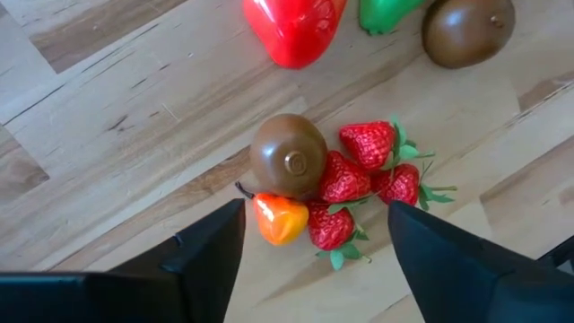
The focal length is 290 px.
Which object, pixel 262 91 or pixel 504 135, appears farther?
pixel 504 135

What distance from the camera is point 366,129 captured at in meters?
0.179

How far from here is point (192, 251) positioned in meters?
0.065

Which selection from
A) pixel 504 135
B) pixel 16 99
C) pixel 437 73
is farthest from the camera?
pixel 504 135

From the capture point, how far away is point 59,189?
16.8 cm

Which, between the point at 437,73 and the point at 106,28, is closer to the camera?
the point at 106,28

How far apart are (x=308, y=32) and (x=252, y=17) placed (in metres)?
0.032

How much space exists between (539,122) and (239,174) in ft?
0.779

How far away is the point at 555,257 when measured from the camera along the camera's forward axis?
0.867ft

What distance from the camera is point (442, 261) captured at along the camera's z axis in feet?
0.235

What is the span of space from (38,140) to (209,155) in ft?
0.305

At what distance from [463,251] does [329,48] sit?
0.490 ft

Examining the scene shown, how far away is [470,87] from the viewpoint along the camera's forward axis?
20.8cm

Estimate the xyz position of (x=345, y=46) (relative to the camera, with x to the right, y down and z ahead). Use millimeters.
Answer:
(36, -75, 184)

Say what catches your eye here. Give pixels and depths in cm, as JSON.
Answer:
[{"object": "brown kiwi", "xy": [287, 155], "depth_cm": 16.2}, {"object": "small orange fruit", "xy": [279, 218], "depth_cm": 17.3}, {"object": "red fruit", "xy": [296, 30], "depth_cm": 15.2}]

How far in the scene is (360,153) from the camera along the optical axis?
179mm

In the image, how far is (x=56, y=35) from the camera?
0.496 feet

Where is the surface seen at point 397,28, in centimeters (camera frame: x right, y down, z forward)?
(7.1, -8.8, 18.8)
